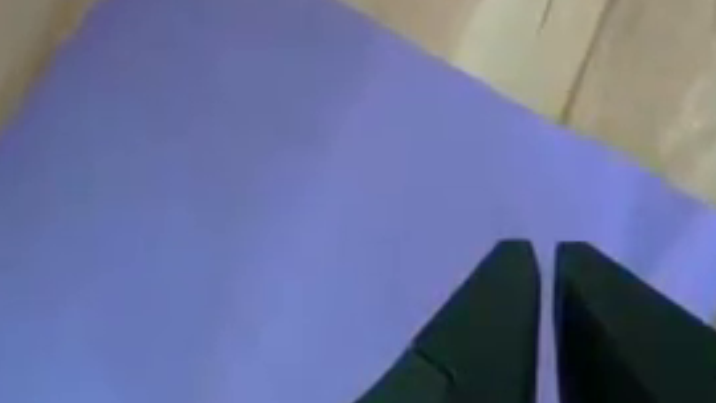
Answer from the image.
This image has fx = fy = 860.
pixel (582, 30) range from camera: 27.4 cm
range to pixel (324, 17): 29.9 cm
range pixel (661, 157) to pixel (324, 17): 12.4 cm
